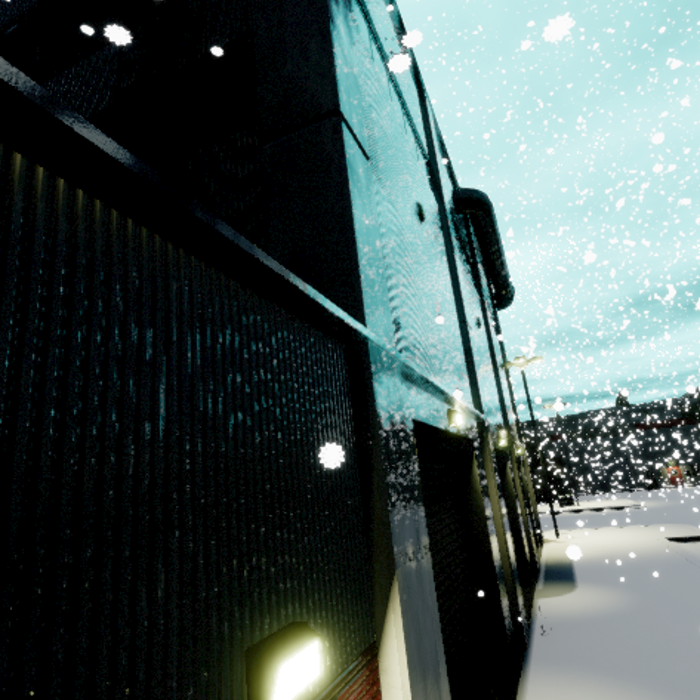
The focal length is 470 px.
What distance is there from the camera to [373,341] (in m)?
4.30

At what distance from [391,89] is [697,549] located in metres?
22.2

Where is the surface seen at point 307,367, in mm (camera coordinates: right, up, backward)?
(-321, -134, -3505)

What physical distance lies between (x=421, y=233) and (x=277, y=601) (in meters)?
8.19

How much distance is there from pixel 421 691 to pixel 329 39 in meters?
6.40

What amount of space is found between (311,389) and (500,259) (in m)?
21.2

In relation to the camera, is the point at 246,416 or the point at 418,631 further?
the point at 418,631

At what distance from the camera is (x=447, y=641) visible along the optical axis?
21.9ft

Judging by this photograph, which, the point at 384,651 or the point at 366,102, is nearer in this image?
the point at 384,651

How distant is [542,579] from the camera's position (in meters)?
16.5

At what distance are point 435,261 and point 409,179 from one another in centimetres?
198

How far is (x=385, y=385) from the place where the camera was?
14.8 ft

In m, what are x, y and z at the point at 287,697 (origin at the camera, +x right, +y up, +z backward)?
(-0.29, -1.64, -2.22)

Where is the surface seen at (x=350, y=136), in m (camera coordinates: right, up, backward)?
(0.00, 2.32, -5.17)

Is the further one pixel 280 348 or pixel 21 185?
pixel 280 348

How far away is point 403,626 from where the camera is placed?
12.0ft

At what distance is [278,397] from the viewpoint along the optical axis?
3035mm

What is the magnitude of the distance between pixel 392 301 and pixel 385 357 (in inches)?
70.4

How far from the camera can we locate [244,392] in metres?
2.69

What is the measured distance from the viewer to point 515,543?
16.8 m

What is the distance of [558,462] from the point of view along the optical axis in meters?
59.6

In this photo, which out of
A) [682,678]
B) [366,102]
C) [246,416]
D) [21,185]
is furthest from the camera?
[682,678]

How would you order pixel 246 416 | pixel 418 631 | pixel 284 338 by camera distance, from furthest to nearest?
1. pixel 418 631
2. pixel 284 338
3. pixel 246 416
